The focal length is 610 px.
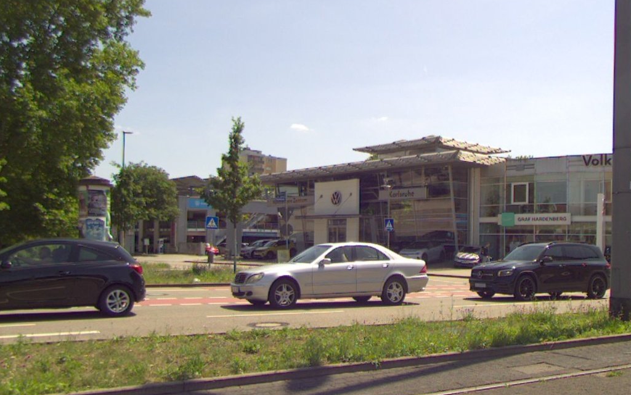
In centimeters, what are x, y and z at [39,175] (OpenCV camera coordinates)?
(-1748, -129, 3971)

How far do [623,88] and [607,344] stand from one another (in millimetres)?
4665

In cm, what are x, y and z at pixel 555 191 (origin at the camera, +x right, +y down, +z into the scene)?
(1618, -37, 4012)

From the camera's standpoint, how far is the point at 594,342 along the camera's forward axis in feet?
27.3

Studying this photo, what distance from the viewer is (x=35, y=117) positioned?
105 ft

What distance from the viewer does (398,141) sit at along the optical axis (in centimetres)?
5510

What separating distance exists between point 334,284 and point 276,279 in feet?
4.89

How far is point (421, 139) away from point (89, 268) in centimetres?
4469

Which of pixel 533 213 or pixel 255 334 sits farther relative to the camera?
pixel 533 213

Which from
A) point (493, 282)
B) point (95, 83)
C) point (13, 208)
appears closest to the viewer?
point (493, 282)

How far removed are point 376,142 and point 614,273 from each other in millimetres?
46715

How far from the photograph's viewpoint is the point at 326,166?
49.7 metres

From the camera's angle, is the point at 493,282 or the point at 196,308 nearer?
the point at 196,308

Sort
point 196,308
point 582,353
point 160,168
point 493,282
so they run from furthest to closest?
point 160,168, point 493,282, point 196,308, point 582,353

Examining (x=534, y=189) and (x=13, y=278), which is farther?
(x=534, y=189)

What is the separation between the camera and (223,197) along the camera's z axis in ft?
88.7

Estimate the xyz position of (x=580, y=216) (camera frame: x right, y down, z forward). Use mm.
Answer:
(17526, 1224, 39217)

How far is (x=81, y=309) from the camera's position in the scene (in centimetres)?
1231

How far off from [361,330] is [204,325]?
281 centimetres

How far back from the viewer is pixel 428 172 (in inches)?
2093

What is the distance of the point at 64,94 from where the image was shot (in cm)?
3292

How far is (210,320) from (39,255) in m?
3.75

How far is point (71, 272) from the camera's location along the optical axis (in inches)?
451
